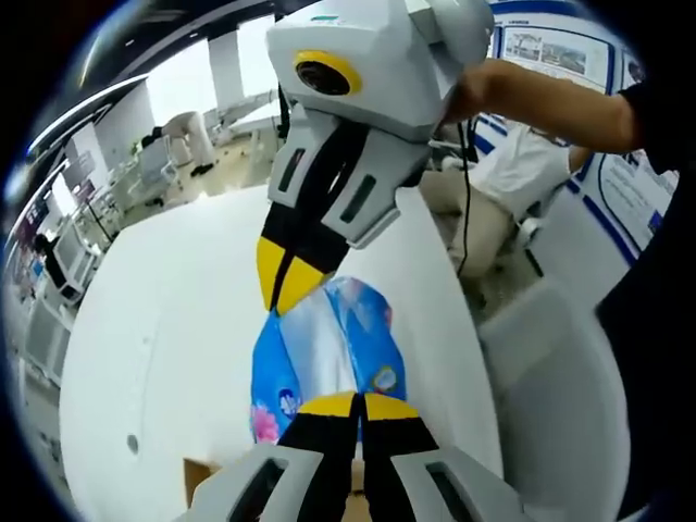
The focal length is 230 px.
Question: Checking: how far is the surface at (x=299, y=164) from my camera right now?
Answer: Measured from the camera, the surface at (x=299, y=164) is 10.9 cm away.

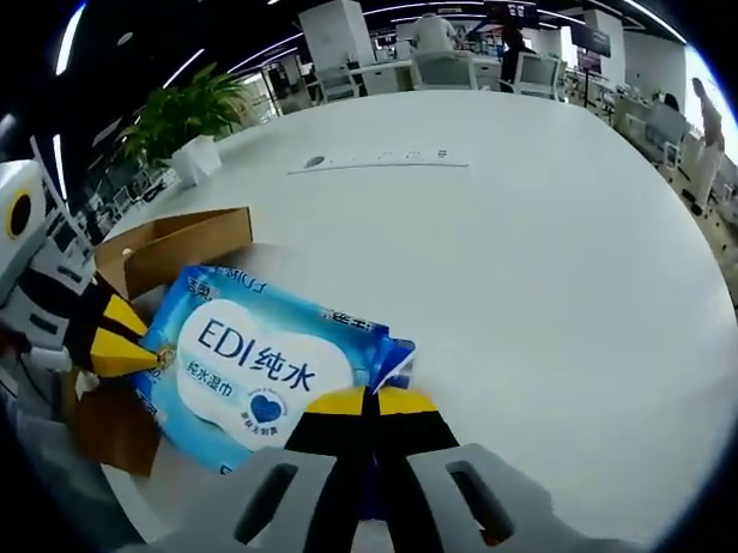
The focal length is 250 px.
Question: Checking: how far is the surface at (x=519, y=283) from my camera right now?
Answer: Measured from the camera, the surface at (x=519, y=283) is 17.0 cm away.

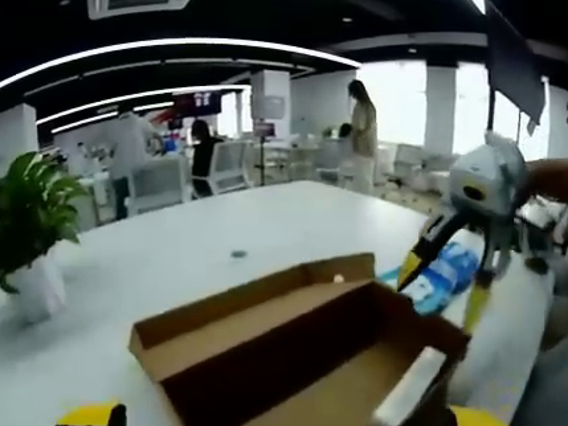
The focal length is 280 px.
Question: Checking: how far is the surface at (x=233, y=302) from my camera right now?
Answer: Measured from the camera, the surface at (x=233, y=302) is 40.2 cm away.

